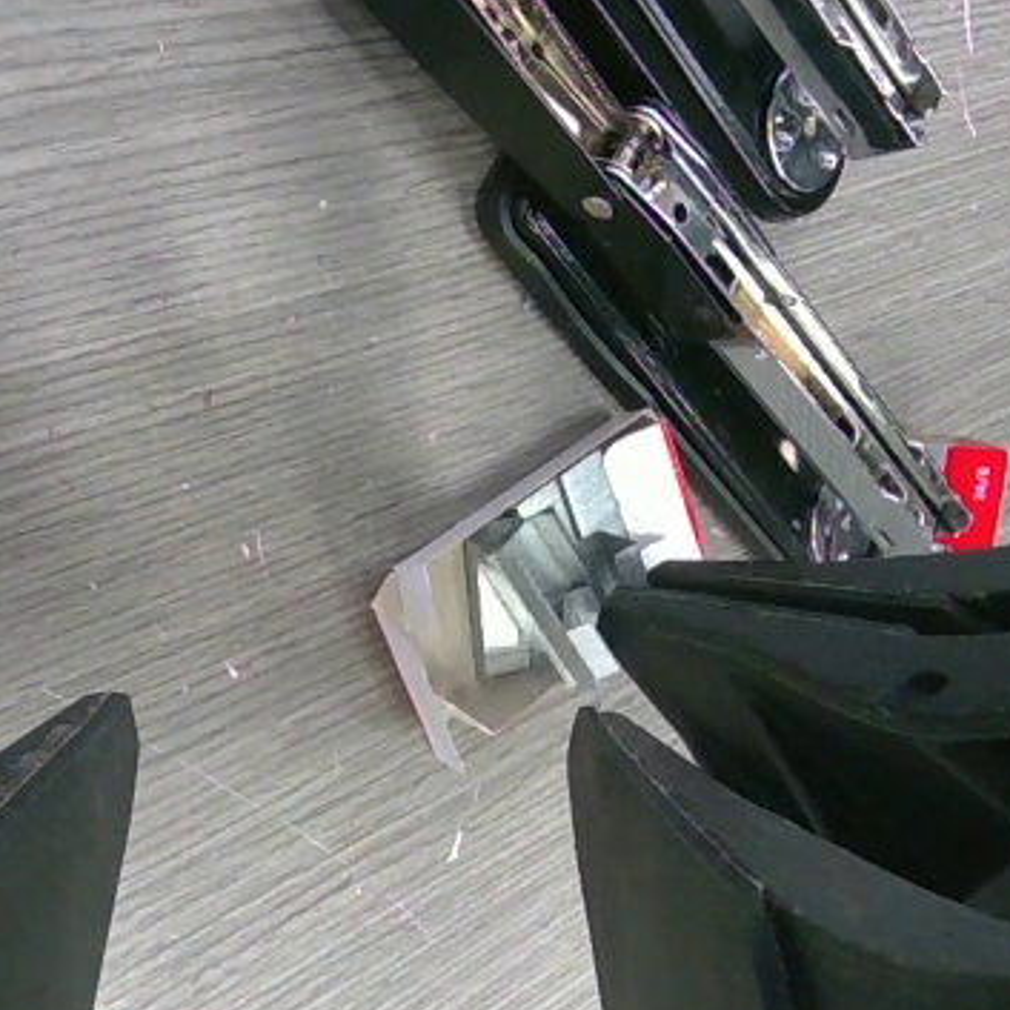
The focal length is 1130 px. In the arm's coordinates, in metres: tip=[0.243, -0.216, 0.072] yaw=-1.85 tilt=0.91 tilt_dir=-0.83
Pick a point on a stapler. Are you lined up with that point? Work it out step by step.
Stapler: at (679, 72)
Going straight down, the gripper lands at: (161, 647)
Error right in the picture: about 0.113 m
Error up in the picture: about 0.114 m
Picture right, in the arm's axes = (cos(yaw), sin(yaw)) = (cos(-1.85), sin(-1.85)) = (-0.276, -0.961)
Picture up, in the arm's axes = (-sin(yaw), cos(yaw)) = (0.961, -0.276)
Move = error right * picture right + error up * picture up = 0.113 * (-0.276, -0.961) + 0.114 * (0.961, -0.276) = (0.078, -0.140) m
New position = tip + move = (0.243, -0.216) + (0.078, -0.140) = (0.321, -0.356) m
Length of the move = sqrt(0.078^2 + (-0.140)^2) = 0.160 m
Lined up (within 0.02 m)? 0.160 >= 0.02, so no
